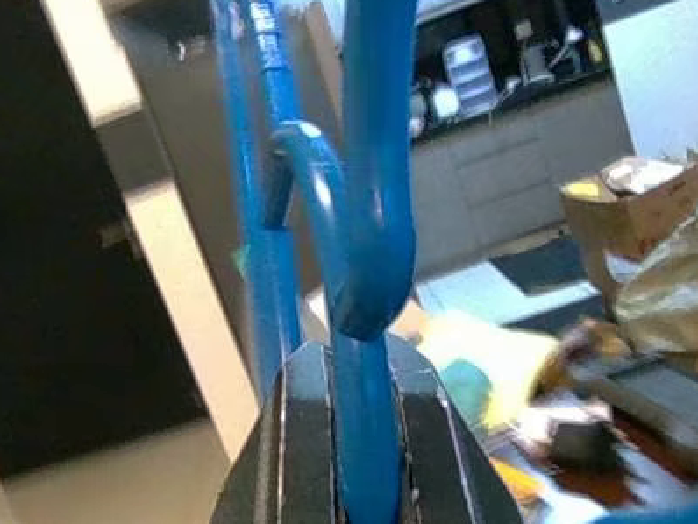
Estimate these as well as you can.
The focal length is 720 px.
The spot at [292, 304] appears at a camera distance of 14.1 cm.
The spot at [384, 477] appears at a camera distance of 7.5 cm.
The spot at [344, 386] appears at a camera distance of 7.8 cm.
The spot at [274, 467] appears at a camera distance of 7.5 cm.
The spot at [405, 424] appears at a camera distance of 8.1 cm.
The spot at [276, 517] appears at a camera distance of 6.9 cm.
